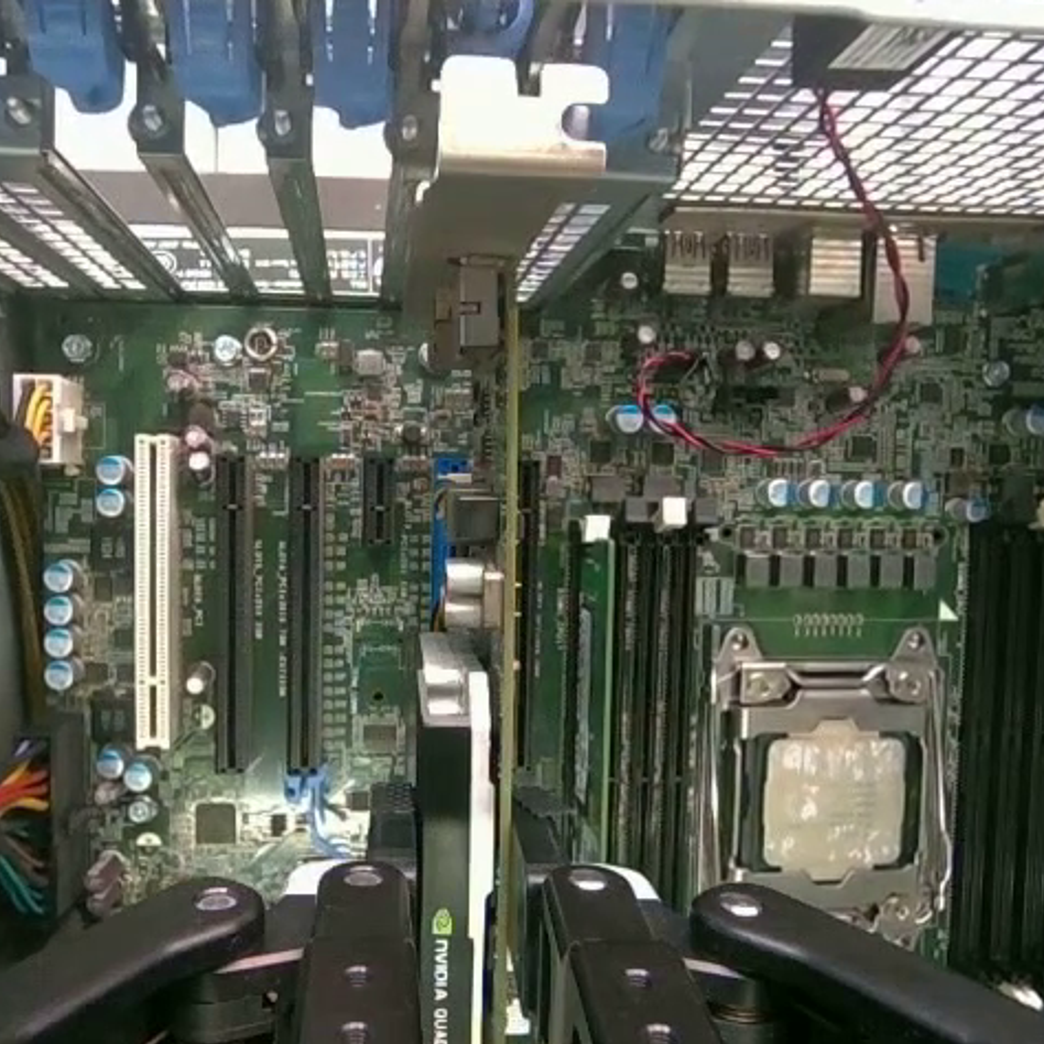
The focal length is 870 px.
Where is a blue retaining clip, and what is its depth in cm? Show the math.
Location: (210, 56)
Opposite edges: (172, 65), (258, 59)
Span in pixels = √((258 − 172)² + (65 − 59)²) = 86 px
Real span ≈ 1.2 cm
Depth = focal length × real span / span in pixels = 870 × 1.2 / 86 = 12.1 cm
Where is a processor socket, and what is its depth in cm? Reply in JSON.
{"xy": [829, 794], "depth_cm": 25.6}
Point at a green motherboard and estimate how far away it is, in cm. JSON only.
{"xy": [269, 395], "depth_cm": 24.7}
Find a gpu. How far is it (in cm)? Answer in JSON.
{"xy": [459, 769], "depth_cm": 12.9}
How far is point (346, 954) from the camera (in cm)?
8.8
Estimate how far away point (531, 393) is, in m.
0.252
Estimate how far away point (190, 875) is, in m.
0.251
